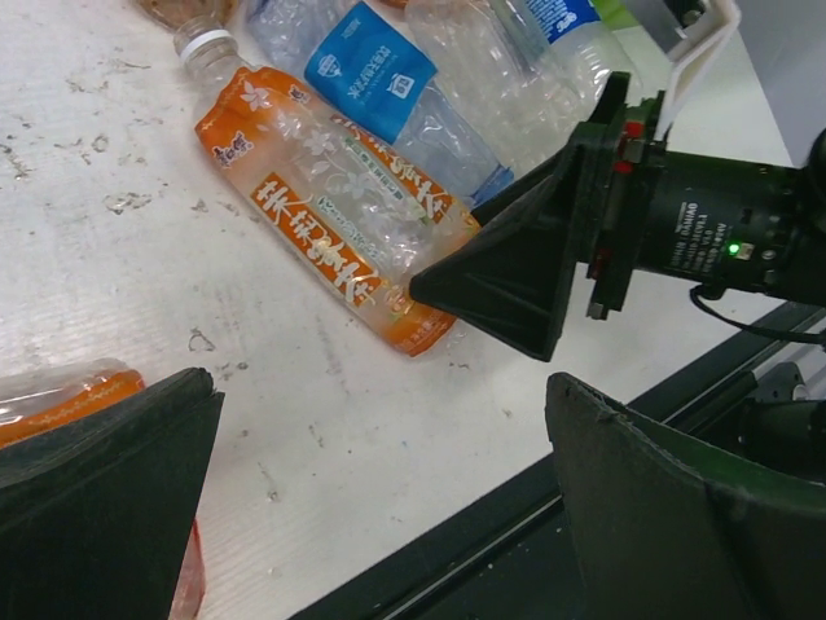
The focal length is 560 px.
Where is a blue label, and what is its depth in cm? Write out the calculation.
Position in the image: (367, 70)
Edge pixels: (328, 36), (412, 107)
Span in pixels = sqrt((412 - 328)^2 + (107 - 36)^2) = 110 px
Actual span ≈ 6.1 cm
Depth = focal length * actual span / span in pixels = 560 * 6.1 / 110 = 31.1 cm
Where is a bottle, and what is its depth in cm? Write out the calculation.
Position in the image: (367, 220)
Edge pixels: (273, 226), (359, 128)
Span in pixels = sqrt((359 - 273)^2 + (226 - 128)^2) = 130 px
Actual span ≈ 6.9 cm
Depth = focal length * actual span / span in pixels = 560 * 6.9 / 130 = 29.7 cm
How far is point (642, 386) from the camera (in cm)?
42.8
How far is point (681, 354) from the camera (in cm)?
45.5
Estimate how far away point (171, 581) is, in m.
0.119
